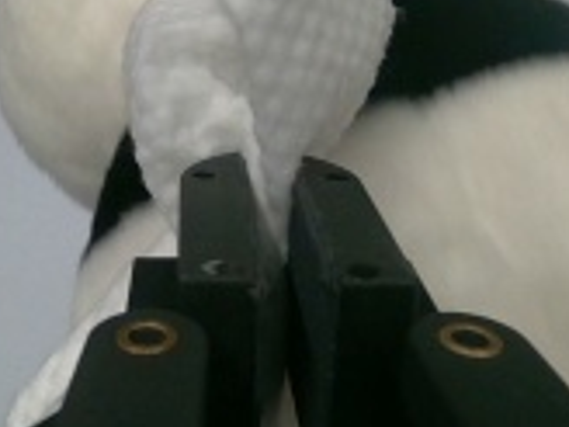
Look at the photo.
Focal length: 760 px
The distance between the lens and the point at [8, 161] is 253 millimeters.
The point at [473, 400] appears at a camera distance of 65 millimeters.
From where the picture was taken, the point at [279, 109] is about 106 millimeters away.
